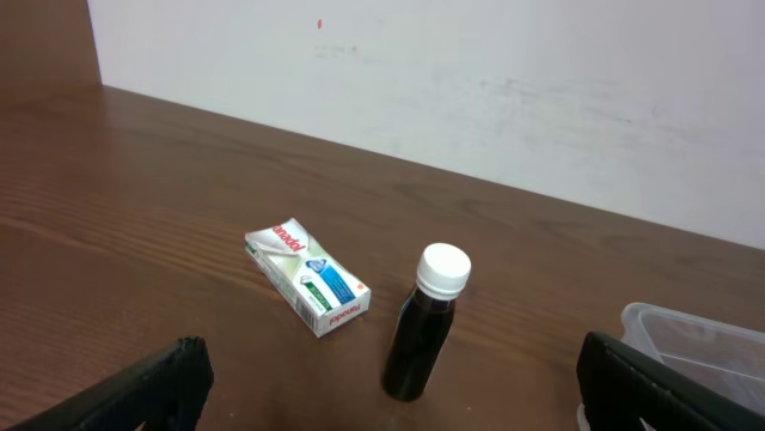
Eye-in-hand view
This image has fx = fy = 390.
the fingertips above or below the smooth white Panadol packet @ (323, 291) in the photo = below
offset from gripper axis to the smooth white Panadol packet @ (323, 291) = 1.8 inches to the left / 4.3 inches down
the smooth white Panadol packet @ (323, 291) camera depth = 11.7 inches
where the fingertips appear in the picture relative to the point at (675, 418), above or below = above
